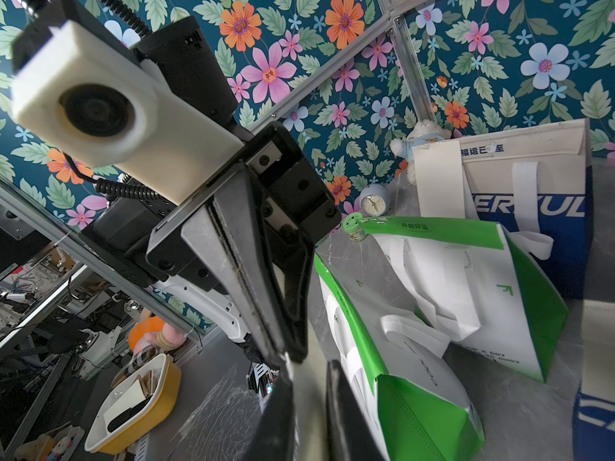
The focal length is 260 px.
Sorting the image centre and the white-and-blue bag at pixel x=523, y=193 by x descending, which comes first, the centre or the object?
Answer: the object
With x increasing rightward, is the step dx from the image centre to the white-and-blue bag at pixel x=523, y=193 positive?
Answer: yes
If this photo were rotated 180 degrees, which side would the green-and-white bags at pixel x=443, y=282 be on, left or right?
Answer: left
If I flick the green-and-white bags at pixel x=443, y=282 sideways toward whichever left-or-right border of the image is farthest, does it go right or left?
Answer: left
